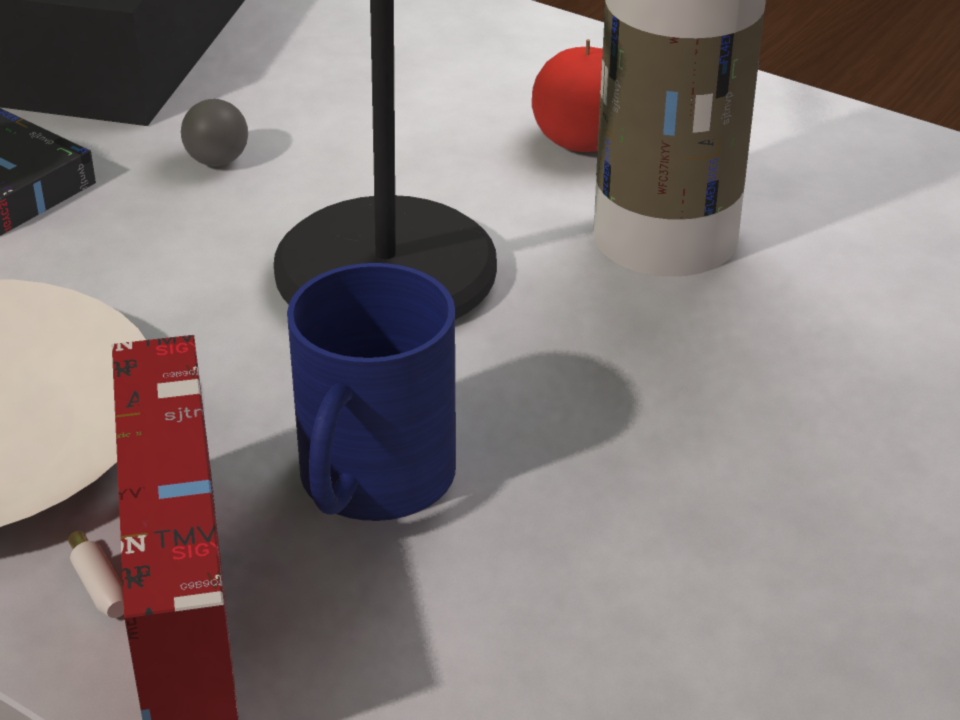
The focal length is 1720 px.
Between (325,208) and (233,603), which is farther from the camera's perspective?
(325,208)

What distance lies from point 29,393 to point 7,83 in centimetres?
32.1

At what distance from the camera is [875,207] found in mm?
1074

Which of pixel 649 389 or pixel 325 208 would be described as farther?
pixel 325 208

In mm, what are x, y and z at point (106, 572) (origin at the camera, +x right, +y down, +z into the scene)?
(-173, 98, 798)

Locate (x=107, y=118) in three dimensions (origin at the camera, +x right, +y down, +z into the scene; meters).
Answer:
(-0.249, -0.162, 1.153)

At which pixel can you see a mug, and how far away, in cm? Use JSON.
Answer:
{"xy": [374, 398], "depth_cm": 80.0}

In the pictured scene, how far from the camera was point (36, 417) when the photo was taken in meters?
0.904

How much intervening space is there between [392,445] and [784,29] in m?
2.454

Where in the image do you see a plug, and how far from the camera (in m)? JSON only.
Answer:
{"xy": [97, 574], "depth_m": 0.797}

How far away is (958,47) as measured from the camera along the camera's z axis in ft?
10.043

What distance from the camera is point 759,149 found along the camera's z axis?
3.705 ft

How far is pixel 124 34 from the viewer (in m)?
1.110

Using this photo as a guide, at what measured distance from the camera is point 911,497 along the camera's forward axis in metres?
0.862

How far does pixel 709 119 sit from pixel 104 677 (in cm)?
44.2

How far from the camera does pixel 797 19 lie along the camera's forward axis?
10.320ft

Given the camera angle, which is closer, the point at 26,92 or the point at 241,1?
the point at 26,92

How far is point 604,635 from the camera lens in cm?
78.8

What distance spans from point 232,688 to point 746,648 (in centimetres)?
23.5
